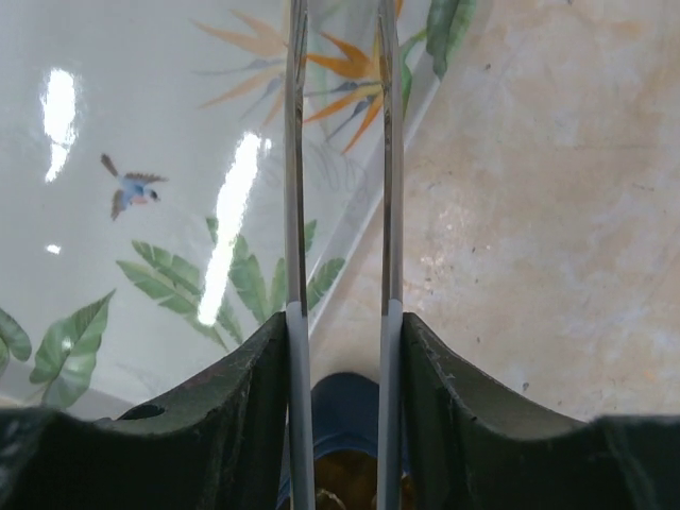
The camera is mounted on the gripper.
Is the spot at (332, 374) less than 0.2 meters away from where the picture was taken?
nope
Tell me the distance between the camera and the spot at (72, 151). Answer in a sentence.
Seen from the camera, the spot at (72, 151) lies at a depth of 0.221 meters.
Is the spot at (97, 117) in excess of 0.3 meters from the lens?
nope
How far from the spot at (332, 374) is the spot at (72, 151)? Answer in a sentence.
As the crow flies, the spot at (72, 151) to the spot at (332, 374) is 0.175 meters.
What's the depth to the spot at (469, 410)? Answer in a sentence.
As far as I can tell, the spot at (469, 410) is 0.072 meters from the camera.
